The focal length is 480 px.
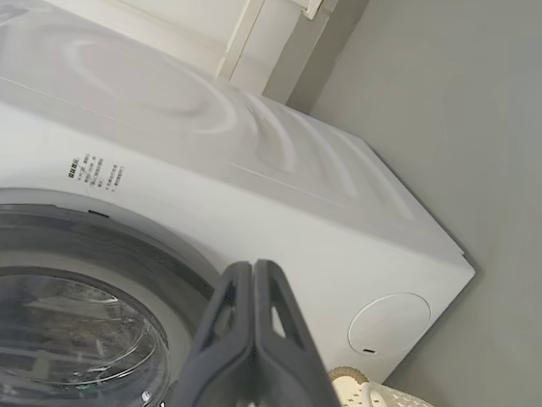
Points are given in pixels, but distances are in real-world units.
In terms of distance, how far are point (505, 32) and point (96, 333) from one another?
0.670m

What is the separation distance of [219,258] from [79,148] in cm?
17.4

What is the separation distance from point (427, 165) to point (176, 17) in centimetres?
68.9

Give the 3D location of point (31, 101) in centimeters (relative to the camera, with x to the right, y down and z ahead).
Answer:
(-20.5, -8.8, 39.0)

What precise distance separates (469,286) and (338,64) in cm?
72.9

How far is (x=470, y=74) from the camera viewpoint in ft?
2.342

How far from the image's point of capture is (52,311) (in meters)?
0.514

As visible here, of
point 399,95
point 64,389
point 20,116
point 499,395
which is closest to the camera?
point 20,116

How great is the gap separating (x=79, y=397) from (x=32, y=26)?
47.2 centimetres

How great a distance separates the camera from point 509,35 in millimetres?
661

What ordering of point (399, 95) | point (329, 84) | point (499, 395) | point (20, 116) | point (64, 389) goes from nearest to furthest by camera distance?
point (20, 116) → point (499, 395) → point (64, 389) → point (399, 95) → point (329, 84)

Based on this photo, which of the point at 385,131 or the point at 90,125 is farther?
the point at 385,131

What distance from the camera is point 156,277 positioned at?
436mm

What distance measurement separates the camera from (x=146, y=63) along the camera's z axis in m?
0.618

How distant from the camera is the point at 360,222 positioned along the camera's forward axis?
0.500m

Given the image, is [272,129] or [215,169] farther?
[272,129]

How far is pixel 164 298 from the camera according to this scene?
1.509ft

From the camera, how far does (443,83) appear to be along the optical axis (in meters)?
0.762

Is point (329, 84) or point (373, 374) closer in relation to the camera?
point (373, 374)

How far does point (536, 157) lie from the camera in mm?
560

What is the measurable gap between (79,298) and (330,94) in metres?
0.809

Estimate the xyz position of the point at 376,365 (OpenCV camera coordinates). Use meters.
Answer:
(0.132, 0.205, 0.606)

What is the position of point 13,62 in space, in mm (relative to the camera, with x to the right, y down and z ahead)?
(-249, -136, 437)
